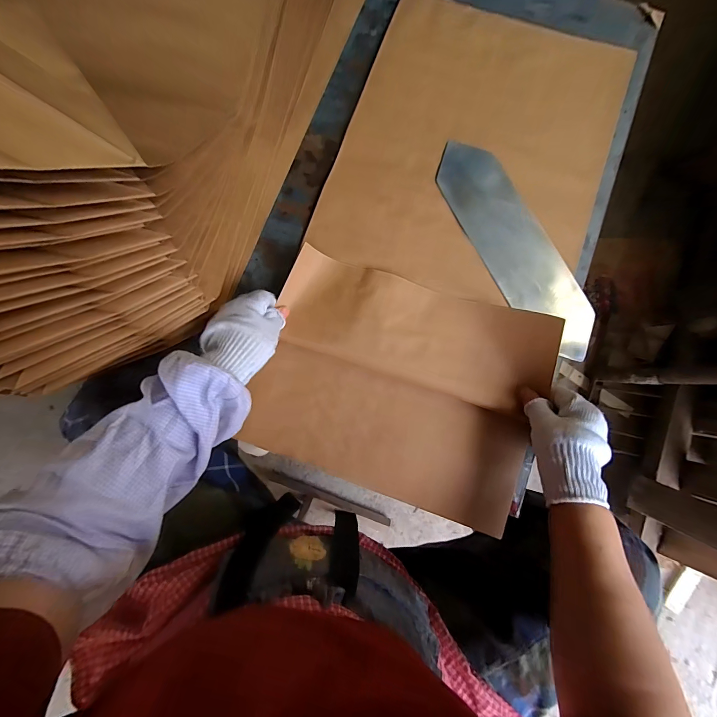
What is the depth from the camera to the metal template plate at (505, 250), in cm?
44.6
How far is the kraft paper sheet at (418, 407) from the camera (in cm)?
40.8
